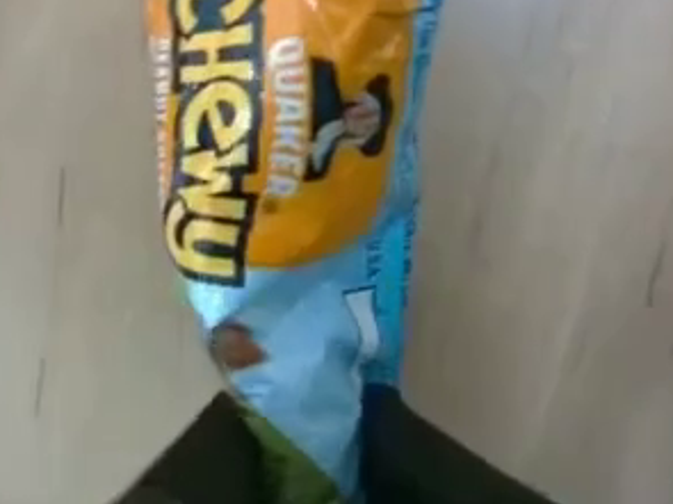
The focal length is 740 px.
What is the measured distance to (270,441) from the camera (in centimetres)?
8.3

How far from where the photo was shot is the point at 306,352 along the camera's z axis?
3.18 inches

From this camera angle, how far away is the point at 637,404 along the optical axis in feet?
0.401

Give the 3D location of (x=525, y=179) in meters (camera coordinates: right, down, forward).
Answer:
(0.027, -0.010, 0.112)

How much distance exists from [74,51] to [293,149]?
0.161 feet

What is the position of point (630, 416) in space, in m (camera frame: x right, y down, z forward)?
(0.046, 0.026, 0.123)

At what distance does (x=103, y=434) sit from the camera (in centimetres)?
12.1

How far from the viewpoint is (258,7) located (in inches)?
2.78

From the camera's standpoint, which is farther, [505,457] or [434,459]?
[505,457]

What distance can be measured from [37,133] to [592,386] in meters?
0.094

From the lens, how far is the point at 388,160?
78 millimetres

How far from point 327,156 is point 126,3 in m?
0.047

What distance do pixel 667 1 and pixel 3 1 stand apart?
0.299 ft

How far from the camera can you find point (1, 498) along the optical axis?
0.124 m

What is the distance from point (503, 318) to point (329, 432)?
0.144 feet

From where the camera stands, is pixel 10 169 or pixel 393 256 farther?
pixel 10 169

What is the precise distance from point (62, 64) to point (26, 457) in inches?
2.65

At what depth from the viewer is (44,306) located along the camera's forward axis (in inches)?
4.51

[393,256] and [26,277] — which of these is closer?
[393,256]

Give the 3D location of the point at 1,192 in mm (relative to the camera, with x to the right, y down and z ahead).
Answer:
(-52, -9, 109)

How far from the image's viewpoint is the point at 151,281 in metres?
0.114
